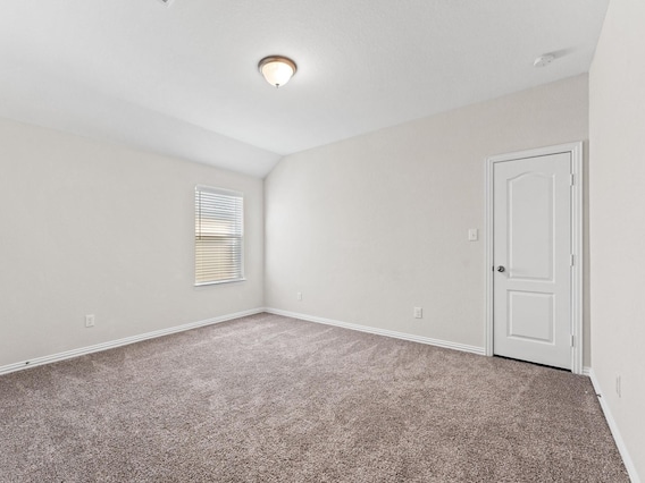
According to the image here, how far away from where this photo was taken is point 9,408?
2.21m

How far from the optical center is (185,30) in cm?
222

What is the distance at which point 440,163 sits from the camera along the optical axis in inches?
147

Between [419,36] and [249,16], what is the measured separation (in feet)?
3.95

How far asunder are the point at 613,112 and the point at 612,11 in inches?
24.0

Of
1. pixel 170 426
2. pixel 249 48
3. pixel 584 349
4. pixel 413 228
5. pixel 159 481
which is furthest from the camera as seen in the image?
pixel 413 228

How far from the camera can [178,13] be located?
6.77 ft

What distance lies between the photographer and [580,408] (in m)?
2.38

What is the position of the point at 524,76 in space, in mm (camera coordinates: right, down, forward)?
(1777, -1465, 3001)

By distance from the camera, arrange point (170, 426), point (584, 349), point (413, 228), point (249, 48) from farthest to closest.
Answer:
point (413, 228) → point (584, 349) → point (249, 48) → point (170, 426)

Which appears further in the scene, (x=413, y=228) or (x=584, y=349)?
(x=413, y=228)

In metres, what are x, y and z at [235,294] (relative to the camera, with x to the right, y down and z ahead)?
(-1.36, 0.82, 5.02)

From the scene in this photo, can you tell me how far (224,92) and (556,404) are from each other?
3763 millimetres

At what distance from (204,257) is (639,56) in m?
4.52

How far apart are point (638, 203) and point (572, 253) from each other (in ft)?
5.28

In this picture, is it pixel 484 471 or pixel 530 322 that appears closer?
pixel 484 471

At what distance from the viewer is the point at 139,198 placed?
12.6 feet

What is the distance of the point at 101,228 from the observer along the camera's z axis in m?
3.51

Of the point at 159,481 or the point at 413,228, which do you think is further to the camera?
the point at 413,228

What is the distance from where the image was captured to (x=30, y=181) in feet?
9.83

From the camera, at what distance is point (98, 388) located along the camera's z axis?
256 centimetres

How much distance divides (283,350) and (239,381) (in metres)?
0.83

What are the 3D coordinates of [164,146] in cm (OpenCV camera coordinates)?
(-196, -117, 394)
